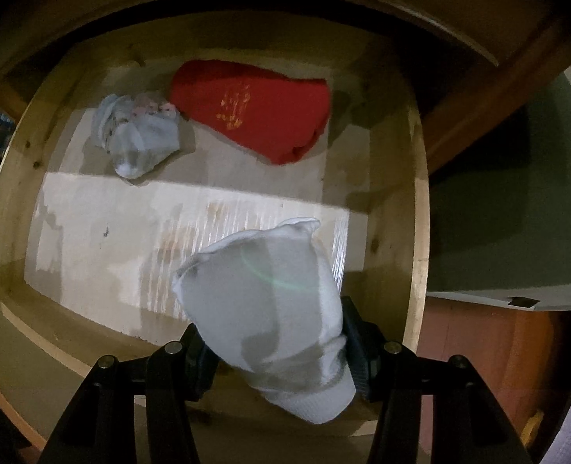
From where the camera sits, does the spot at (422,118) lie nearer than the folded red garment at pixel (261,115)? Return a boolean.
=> true
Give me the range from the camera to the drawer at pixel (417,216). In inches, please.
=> approximately 4.2 in
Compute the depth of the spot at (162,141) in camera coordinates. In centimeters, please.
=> approximately 16.4 cm
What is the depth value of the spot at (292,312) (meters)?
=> approximately 0.083 m
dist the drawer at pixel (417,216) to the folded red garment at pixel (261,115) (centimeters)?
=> approximately 11.6 cm
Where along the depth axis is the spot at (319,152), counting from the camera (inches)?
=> approximately 7.1 in
